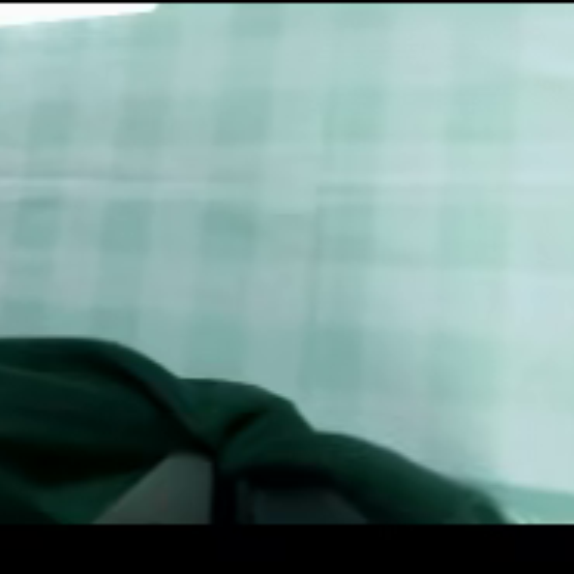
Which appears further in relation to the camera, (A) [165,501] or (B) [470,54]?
(B) [470,54]

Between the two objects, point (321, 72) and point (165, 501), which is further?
point (321, 72)

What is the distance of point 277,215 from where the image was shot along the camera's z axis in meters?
0.48

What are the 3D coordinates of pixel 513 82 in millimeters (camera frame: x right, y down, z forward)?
(138, -126, 455)

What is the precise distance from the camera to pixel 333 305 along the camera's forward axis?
1.501 ft

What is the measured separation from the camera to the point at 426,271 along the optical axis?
0.45 m

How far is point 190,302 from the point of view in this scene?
0.49 meters

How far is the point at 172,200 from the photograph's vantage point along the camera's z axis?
507 mm

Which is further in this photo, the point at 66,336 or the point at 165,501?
the point at 66,336

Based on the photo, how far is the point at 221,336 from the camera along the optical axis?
1.559 feet

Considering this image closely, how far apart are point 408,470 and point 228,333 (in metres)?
0.14

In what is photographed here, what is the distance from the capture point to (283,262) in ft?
1.55

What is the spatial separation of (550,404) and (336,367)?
0.401 ft

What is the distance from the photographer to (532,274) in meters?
0.43

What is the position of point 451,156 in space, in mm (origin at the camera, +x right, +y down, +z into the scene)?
(102, -81, 456)

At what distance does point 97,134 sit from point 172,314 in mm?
158

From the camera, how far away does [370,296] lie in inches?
17.79

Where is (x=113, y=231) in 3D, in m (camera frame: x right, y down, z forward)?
(-0.128, -0.041, 0.516)

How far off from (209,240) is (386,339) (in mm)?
140

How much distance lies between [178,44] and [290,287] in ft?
0.69

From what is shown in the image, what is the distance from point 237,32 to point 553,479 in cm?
36.2
